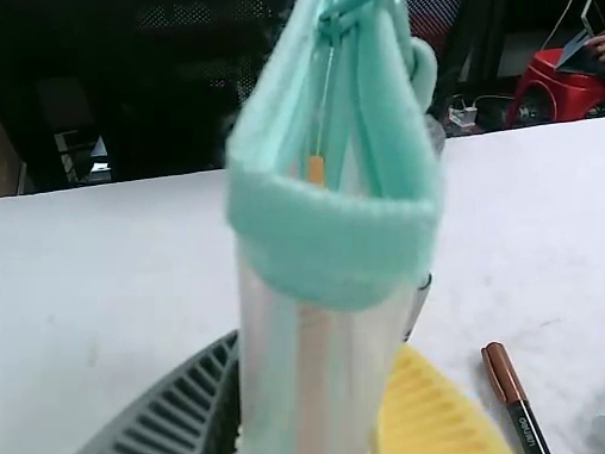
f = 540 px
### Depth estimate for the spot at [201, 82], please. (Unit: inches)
24.7 inches.

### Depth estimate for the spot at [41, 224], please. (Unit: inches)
17.3 inches.

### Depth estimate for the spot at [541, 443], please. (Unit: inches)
10.4 inches.

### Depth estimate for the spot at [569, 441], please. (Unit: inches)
10.9 inches.

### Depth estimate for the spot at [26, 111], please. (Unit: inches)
54.4 inches.

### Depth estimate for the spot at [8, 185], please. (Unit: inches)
51.6 inches.

